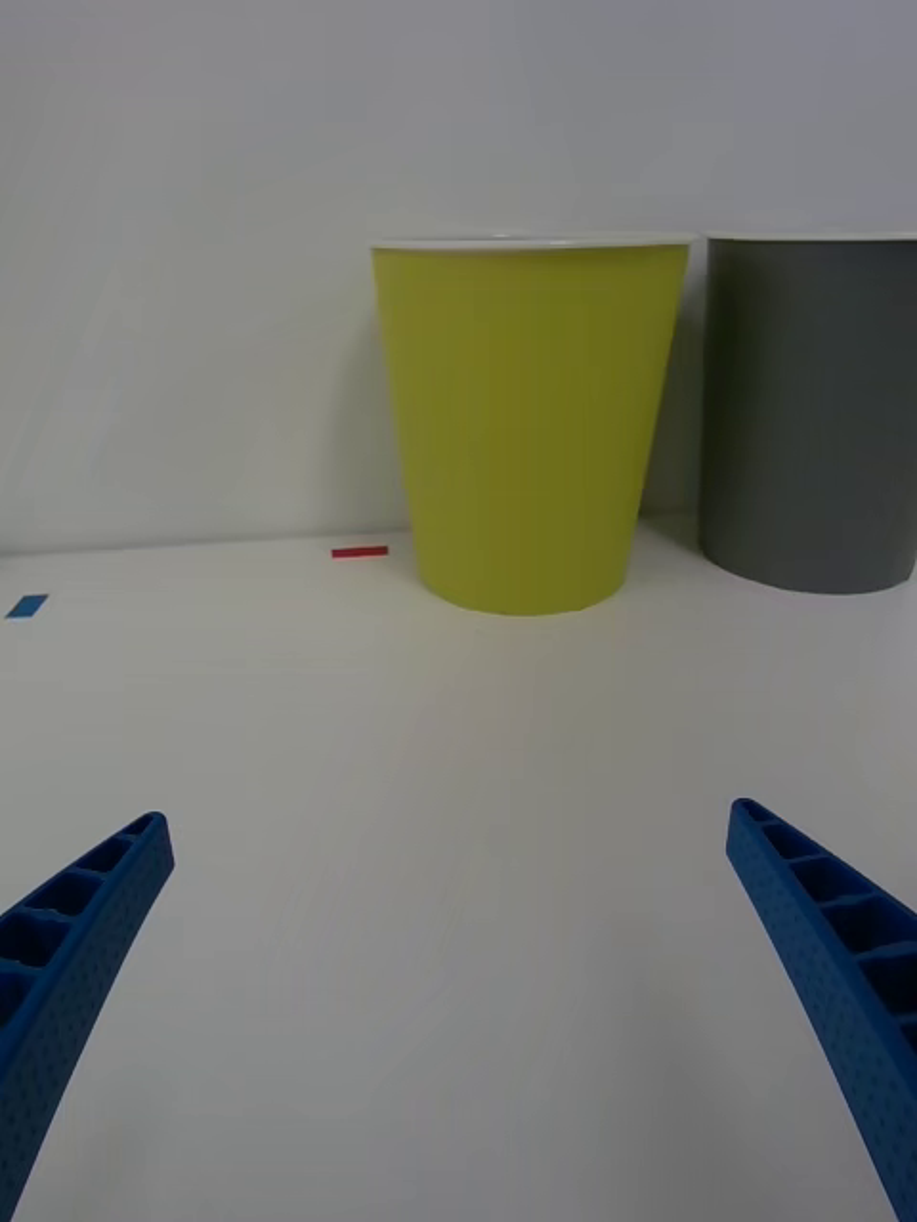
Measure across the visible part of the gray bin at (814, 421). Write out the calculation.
Physical span ≈ 22.6 cm
Edges: (809, 239), (809, 589)
Apparent span = 589 - 239 = 350 px
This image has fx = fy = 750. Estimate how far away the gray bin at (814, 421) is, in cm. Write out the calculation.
Distance = focal length * physical span / apparent span = 750 * 22.6 / 350 = 48.4 cm
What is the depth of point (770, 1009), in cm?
25.2
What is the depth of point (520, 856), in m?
0.32
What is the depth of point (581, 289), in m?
0.39
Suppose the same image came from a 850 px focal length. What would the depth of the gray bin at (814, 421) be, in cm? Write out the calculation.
Distance = focal length * physical span / apparent span = 850 * 22.6 / 350 = 54.9 cm
